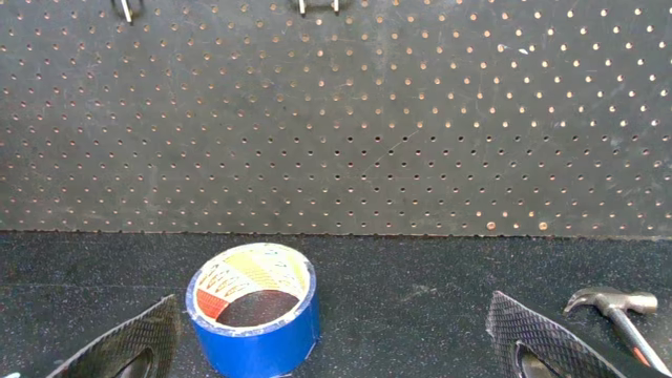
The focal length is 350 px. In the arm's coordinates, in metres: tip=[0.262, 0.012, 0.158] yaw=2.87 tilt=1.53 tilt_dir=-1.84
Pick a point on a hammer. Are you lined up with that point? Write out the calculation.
Hammer: at (620, 308)
Where the gripper would land if it went straight down: below the picture
Offset right in the picture: about 0.210 m
Offset up in the picture: about 0.112 m
Picture right, in the arm's axes = (cos(yaw), sin(yaw)) = (cos(2.87), sin(2.87)) = (-0.963, 0.268)
Picture up, in the arm's axes = (-sin(yaw), cos(yaw)) = (-0.268, -0.963)
Move = offset right * picture right + offset up * picture up = 0.210 * (-0.963, 0.268) + 0.112 * (-0.268, -0.963) = (-0.232, -0.052) m
New position = tip + move = (0.262, 0.012) + (-0.232, -0.052) = (0.030, -0.040) m
Distance to move = sqrt((-0.232)^2 + (-0.052)^2) = 0.238 m
Lined up (within 0.02 m)? 0.238 >= 0.02, so no
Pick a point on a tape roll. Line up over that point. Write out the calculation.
Tape roll: at (253, 309)
Where the gripper would land if it went straight down: below the picture
Offset right in the picture: about -0.076 m
Offset up in the picture: about 0.126 m
Picture right, in the arm's axes = (cos(yaw), sin(yaw)) = (cos(2.87), sin(2.87)) = (-0.963, 0.268)
Picture up, in the arm's axes = (-sin(yaw), cos(yaw)) = (-0.268, -0.963)
Move = offset right * picture right + offset up * picture up = -0.076 * (-0.963, 0.268) + 0.126 * (-0.268, -0.963) = (0.039, -0.142) m
New position = tip + move = (0.262, 0.012) + (0.039, -0.142) = (0.301, -0.130) m
Distance to move = sqrt(0.039^2 + (-0.142)^2) = 0.147 m
Lined up to begin with (within 0.02 m)? 0.147 >= 0.02, so no
